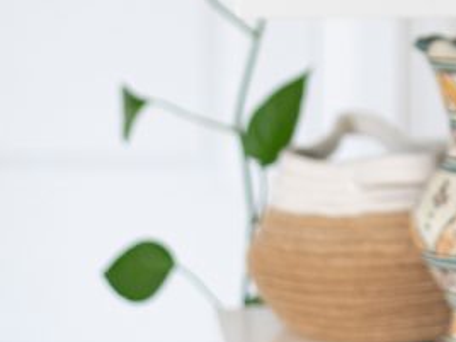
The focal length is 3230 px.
Okay, and how long is the woven jute basket near <347, 278> in metres? Answer in a sentence.
It's about 0.17 metres long.
distance camera the woven jute basket near <347, 278>
(Unit: metres) Tell me briefly.
Maybe 2.59 metres.
